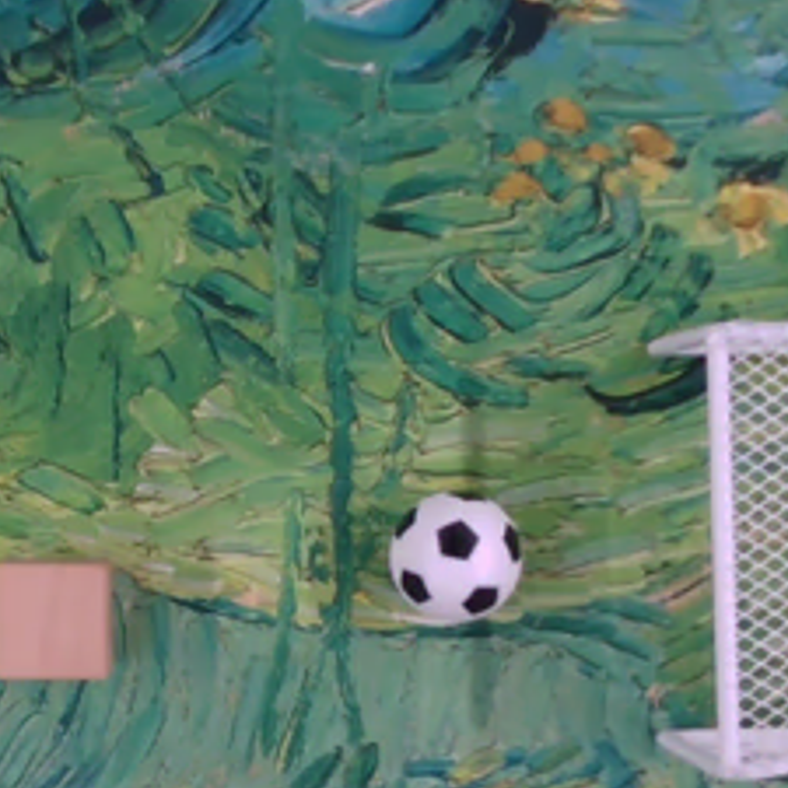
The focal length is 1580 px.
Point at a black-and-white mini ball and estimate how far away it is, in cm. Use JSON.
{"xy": [460, 562], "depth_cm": 41.3}
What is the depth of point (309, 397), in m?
0.445
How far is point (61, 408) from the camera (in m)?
0.444
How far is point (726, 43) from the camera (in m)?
0.444
